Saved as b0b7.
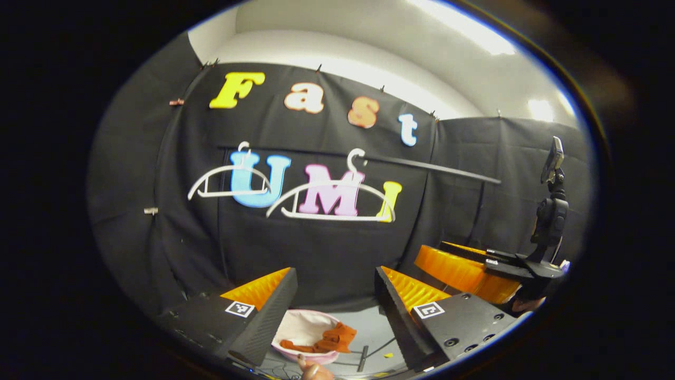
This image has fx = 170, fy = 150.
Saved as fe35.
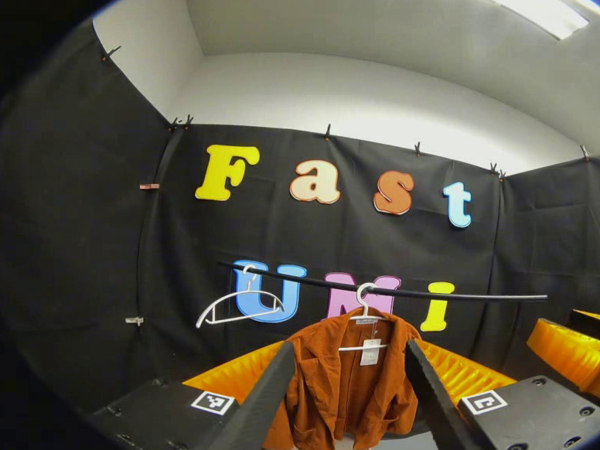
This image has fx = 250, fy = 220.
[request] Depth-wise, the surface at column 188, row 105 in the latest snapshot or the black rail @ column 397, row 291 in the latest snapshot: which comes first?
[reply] black rail @ column 397, row 291 in the latest snapshot
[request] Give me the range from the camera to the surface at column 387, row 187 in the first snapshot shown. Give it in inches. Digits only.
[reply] 41.8
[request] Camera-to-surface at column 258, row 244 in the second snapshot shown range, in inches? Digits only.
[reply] 43.9
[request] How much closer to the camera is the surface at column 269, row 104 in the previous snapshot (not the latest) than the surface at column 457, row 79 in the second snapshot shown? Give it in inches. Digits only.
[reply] 27.3
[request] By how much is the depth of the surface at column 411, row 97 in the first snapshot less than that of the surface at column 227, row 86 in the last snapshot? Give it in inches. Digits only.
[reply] 12.8
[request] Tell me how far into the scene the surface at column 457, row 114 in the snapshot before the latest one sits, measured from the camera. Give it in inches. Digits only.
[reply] 57.8
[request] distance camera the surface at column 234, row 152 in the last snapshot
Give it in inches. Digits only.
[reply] 47.1
